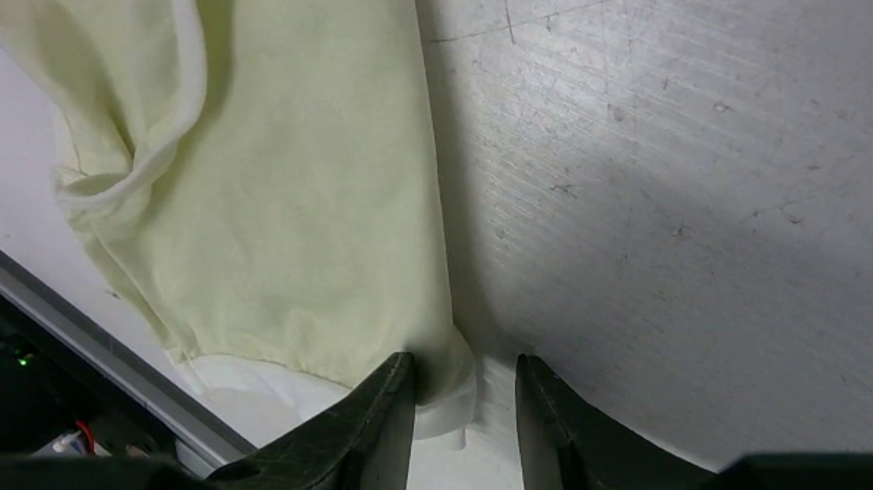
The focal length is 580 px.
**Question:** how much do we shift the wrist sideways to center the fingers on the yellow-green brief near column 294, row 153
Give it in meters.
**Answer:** Close to 0.042 meters to the left.

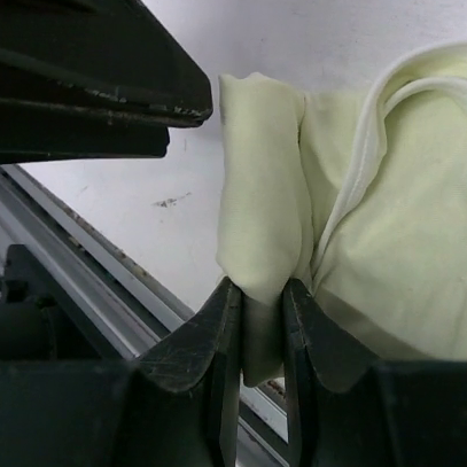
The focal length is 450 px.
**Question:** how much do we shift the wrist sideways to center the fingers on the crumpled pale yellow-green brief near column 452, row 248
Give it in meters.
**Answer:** Close to 0.053 meters to the right.

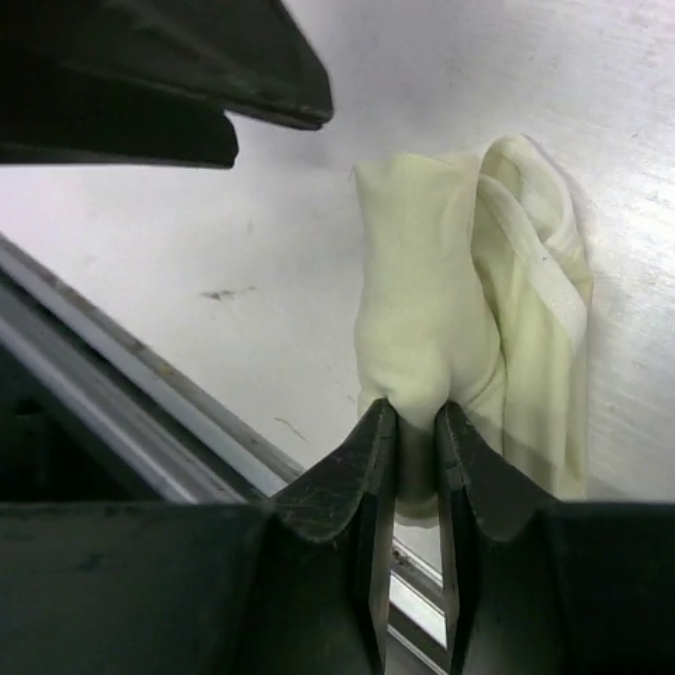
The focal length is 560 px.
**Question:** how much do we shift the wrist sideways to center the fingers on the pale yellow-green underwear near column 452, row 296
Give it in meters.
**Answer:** Close to 0.010 meters to the right.

